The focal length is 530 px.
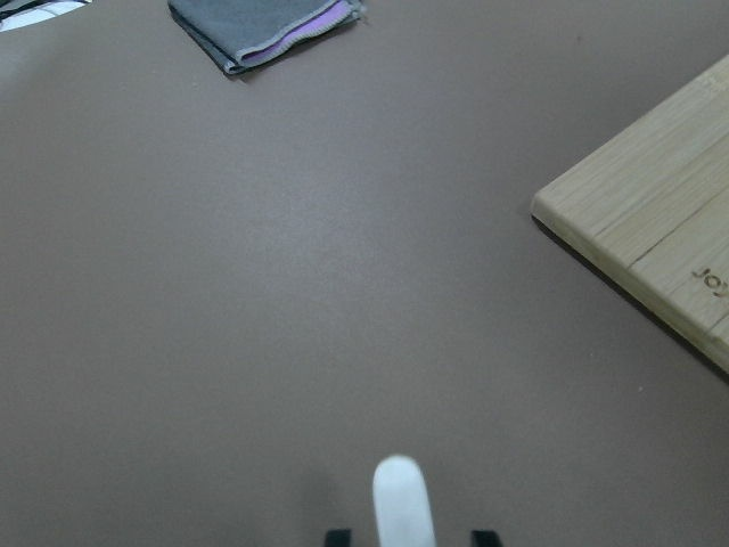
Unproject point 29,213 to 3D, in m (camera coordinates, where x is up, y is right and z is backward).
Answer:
(0.038, -0.221, -0.345)

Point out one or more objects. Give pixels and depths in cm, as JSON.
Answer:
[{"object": "handle", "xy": [401, 501], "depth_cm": 23.2}]

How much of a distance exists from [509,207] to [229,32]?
26.0 cm

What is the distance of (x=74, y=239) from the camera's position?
0.33 meters

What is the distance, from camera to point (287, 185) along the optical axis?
0.34 metres

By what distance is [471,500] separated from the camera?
0.752 feet

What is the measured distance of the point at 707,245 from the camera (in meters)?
0.26

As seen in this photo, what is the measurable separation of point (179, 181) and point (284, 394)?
0.551 ft

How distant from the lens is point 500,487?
23.1 centimetres

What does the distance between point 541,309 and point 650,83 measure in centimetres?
19.2

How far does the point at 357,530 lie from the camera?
228 millimetres

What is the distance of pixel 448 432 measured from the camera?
0.805ft

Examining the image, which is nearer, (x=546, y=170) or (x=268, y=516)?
(x=268, y=516)

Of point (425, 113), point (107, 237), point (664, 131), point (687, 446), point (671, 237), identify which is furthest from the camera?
point (425, 113)

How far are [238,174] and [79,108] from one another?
154 millimetres

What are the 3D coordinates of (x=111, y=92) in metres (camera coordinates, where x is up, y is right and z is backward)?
(0.137, -0.195, -0.402)

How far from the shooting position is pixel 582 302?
272 mm

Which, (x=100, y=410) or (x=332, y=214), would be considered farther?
(x=332, y=214)
